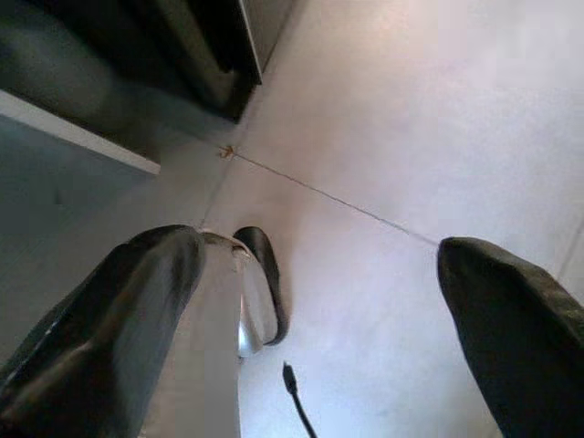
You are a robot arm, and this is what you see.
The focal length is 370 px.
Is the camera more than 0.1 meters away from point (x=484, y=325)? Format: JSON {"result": false}
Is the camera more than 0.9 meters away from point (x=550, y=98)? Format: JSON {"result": false}
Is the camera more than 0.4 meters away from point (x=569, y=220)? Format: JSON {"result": true}
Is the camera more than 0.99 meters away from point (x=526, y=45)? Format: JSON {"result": false}
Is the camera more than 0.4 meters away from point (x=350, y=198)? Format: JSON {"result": true}
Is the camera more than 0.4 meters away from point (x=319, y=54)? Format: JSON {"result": true}
